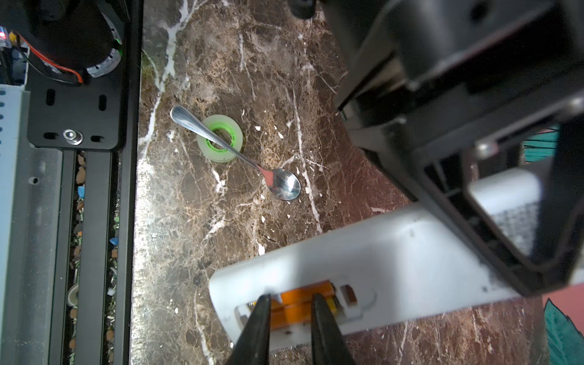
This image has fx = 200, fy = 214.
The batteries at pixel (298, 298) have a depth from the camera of 9.8 centimetres.
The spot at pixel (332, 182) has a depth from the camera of 29.1 centimetres.
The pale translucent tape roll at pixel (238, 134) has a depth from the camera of 24.3 centimetres.
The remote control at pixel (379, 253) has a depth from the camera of 8.7 centimetres.
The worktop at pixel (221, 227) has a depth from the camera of 24.0 centimetres.
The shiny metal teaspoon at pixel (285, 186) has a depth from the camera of 24.6 centimetres.
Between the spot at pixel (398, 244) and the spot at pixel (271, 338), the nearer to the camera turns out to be the spot at pixel (398, 244).
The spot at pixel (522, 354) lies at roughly 38.3 centimetres from the camera.
